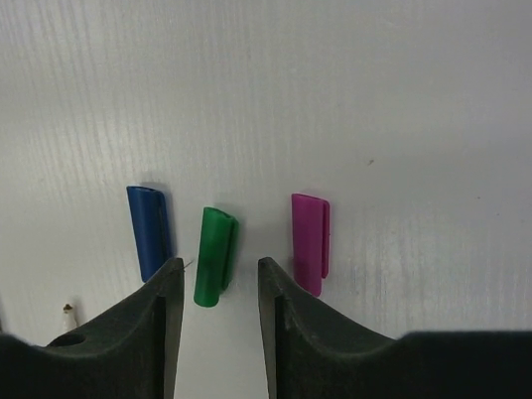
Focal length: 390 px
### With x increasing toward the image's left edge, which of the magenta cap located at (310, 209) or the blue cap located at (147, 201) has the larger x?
the blue cap

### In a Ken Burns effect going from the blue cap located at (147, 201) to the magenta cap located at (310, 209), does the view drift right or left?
right

